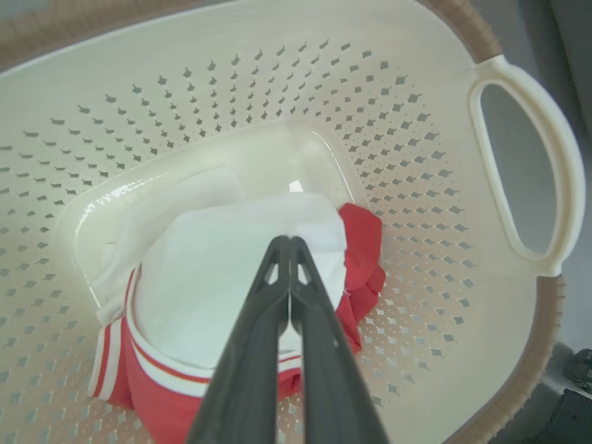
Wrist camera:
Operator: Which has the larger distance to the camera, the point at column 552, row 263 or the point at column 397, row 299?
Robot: The point at column 397, row 299 is further away.
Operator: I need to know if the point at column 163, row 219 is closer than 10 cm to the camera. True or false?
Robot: false
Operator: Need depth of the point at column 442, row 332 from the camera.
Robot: That's 20.6 cm.
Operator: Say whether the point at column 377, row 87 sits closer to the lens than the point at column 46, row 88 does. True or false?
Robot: false
